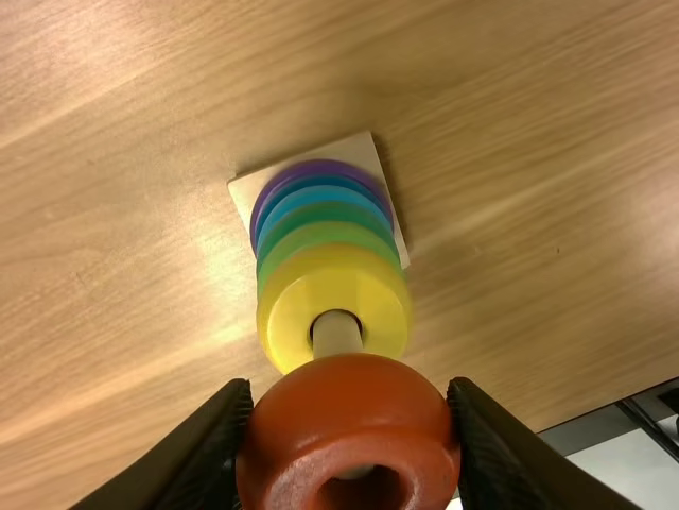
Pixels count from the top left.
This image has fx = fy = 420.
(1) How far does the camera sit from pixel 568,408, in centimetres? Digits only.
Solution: 31.8
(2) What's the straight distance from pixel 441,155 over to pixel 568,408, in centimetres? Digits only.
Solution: 22.3
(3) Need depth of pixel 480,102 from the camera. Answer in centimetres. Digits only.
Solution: 24.2
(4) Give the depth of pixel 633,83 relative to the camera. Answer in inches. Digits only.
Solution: 9.6
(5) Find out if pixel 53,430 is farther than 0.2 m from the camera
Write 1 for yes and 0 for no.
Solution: 1
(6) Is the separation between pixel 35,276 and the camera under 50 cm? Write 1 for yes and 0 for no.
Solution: 1
